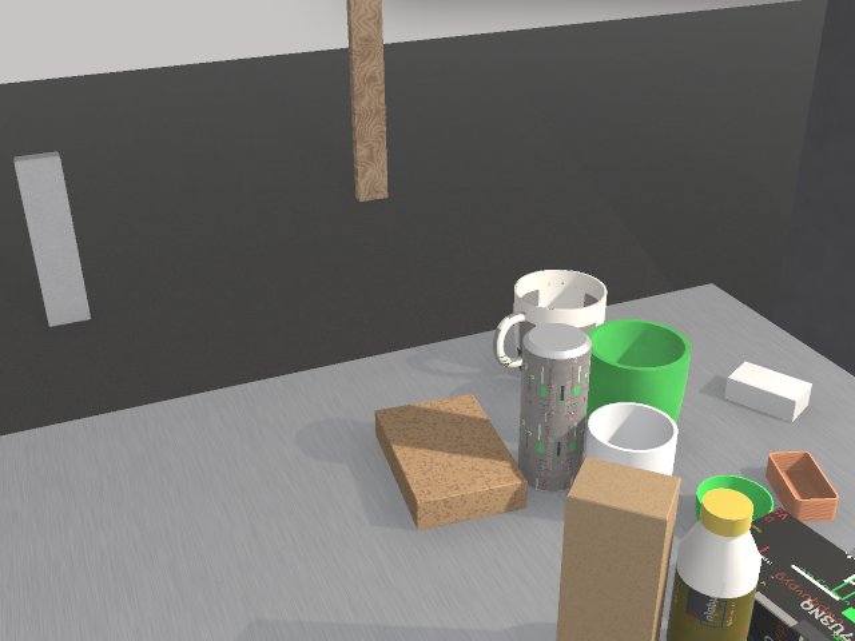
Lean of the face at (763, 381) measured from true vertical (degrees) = 89
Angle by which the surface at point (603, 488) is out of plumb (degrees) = 90
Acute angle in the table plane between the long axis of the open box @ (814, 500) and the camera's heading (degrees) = 3
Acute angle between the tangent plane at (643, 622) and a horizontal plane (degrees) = 90
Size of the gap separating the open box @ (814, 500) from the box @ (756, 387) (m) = 0.073
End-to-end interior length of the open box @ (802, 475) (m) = 0.061
